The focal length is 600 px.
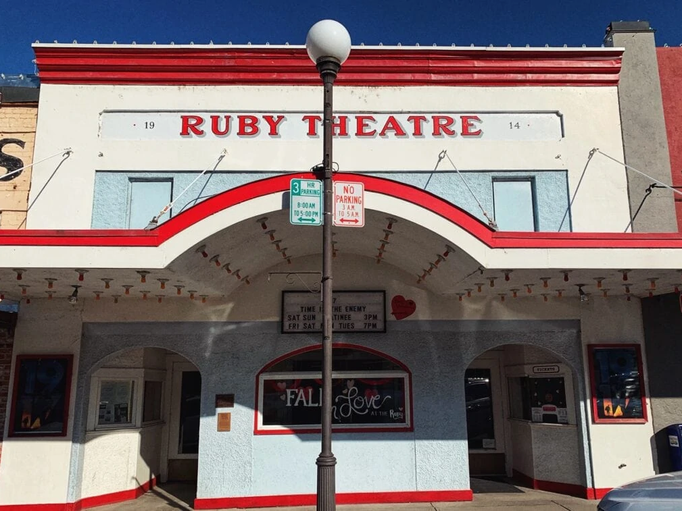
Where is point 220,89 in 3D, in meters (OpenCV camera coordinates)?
(-2.28, -3.15, 11.36)

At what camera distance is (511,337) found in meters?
10.8

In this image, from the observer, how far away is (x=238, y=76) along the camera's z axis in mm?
11372

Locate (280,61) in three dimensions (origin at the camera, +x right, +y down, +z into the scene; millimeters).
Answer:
(-1138, -3682, 11326)

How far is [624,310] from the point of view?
428 inches

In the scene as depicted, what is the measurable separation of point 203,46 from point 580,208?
7.66 meters

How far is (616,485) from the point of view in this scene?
403 inches

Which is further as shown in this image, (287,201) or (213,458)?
(213,458)

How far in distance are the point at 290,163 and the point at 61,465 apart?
257 inches

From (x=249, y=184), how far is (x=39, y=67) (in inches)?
230

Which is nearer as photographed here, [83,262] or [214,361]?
[83,262]

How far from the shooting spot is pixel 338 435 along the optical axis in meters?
10.5

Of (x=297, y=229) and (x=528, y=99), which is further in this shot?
(x=528, y=99)

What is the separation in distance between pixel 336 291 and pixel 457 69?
486 centimetres

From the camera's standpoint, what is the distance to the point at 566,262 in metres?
8.61

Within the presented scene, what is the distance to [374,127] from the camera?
11220mm

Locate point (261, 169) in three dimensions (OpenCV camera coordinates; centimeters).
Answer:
(-145, -158, 1096)

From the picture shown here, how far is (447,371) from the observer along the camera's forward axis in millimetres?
10714

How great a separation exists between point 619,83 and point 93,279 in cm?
1021

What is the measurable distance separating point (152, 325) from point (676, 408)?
9353 millimetres

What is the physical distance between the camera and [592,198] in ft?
36.3
